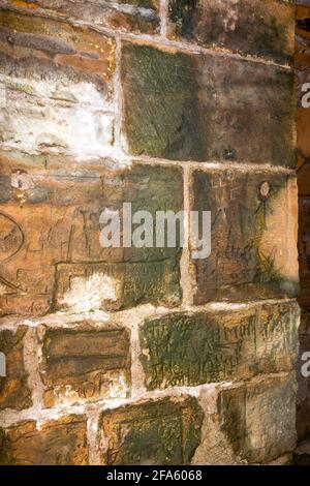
Need depth of the reddish brown stone near (x=219, y=344) from the camera. Roughly is fine. -> ~6 feet
Work out how far the surface at (x=171, y=261) is from the camera's viewpoint. Roughly is fine. -> ~6 feet
Roughly how far is the large stone block near (x=207, y=108) from the reddish brown stone near (x=219, y=344) in the actual scene? Roughly is fine. -> ~2 feet
In this picture, how far from the camera is the large stone block near (x=207, y=108)? Roughly is fine. -> ~6 feet
